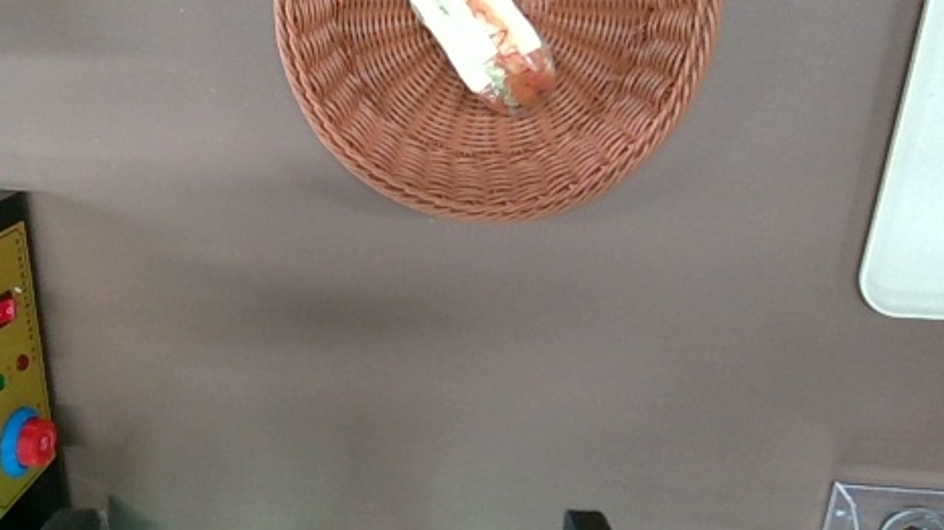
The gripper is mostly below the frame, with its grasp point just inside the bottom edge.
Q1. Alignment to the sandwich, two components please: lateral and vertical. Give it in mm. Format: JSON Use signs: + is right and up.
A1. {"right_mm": 57, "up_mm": 162}

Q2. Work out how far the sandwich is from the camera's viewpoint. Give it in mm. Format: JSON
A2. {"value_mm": 474}

